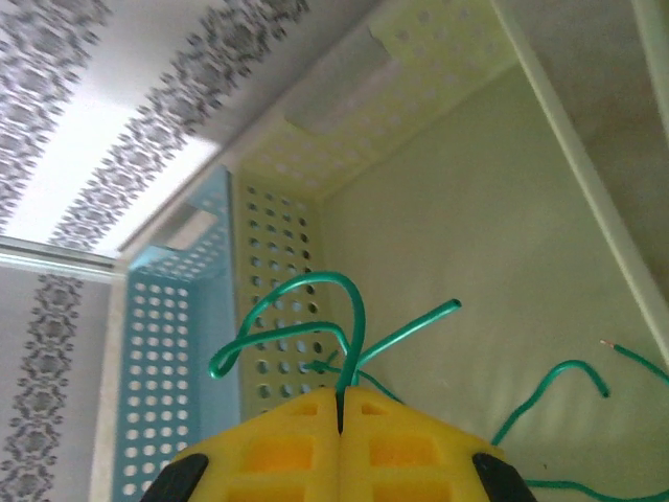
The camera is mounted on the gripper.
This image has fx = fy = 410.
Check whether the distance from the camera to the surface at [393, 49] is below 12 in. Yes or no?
Yes
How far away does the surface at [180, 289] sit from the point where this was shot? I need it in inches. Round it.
18 in
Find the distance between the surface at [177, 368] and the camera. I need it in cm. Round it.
43 cm
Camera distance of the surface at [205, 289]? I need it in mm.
473 mm
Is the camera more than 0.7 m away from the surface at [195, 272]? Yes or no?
No
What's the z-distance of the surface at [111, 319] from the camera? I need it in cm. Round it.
70 cm
